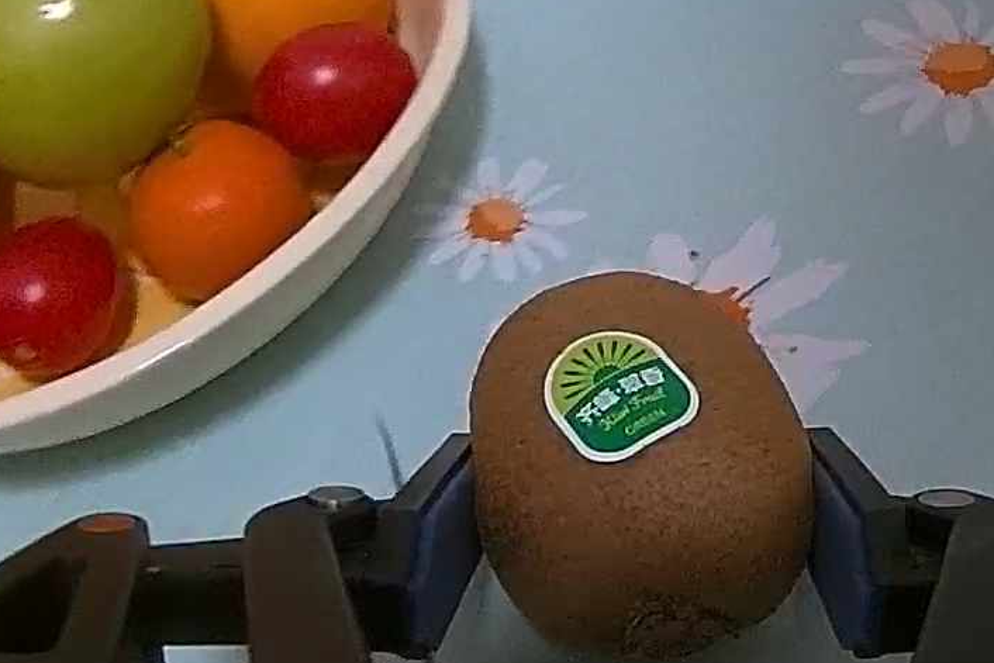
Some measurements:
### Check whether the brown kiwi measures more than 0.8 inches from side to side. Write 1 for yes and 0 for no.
1

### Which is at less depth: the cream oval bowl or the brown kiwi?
The brown kiwi

